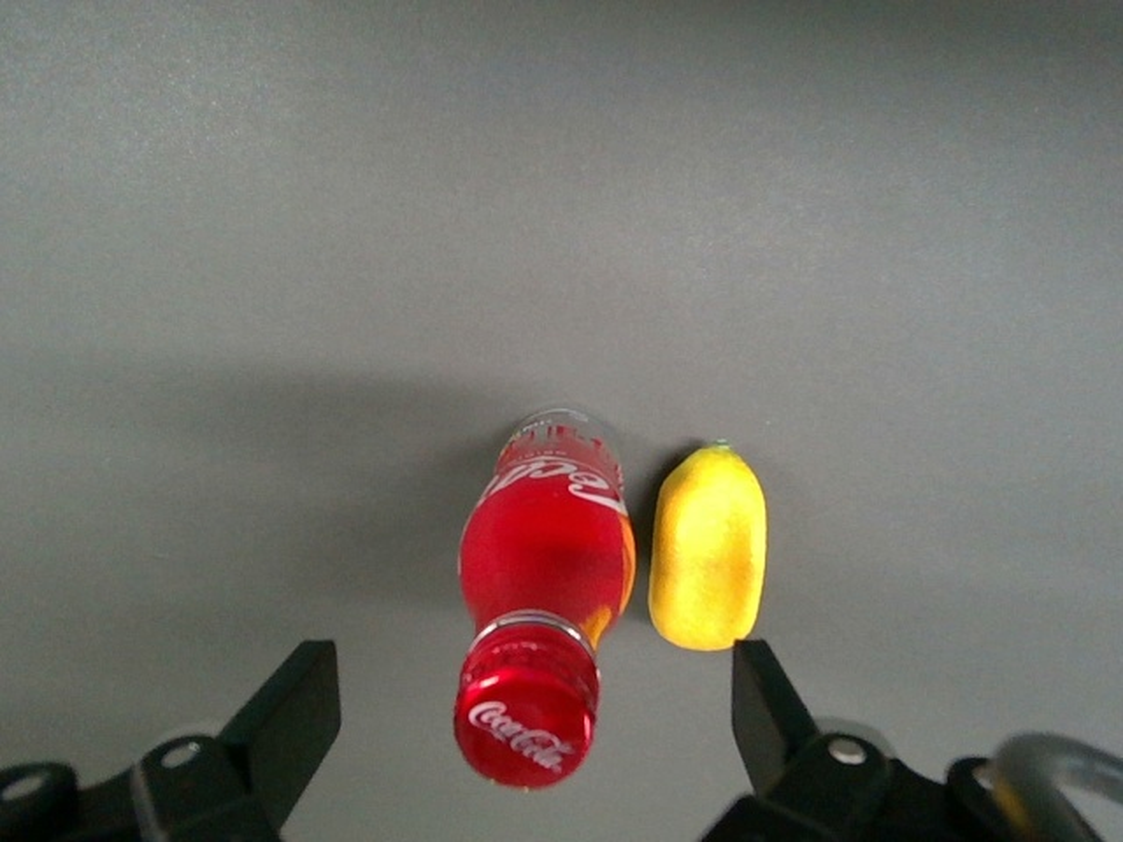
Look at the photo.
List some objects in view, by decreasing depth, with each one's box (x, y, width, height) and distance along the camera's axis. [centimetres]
- yellow mango: [649, 442, 118, 209], 25.3 cm
- red coca-cola bottle: [454, 410, 181, 378], 15.6 cm

